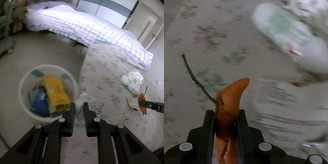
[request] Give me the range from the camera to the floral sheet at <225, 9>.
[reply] Approx. 195 millimetres
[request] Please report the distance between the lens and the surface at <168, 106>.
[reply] Approx. 167 millimetres
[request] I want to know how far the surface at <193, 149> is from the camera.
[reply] Approx. 72 millimetres
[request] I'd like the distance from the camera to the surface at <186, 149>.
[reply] Approx. 71 millimetres
